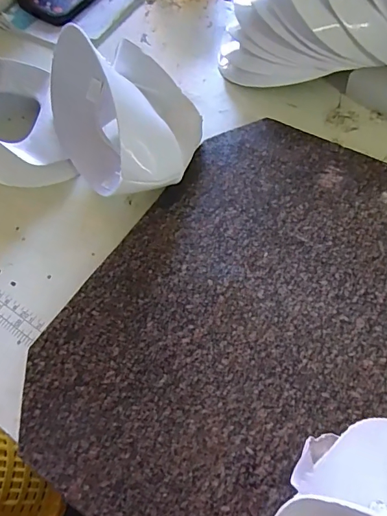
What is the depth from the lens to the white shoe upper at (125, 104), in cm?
36.7
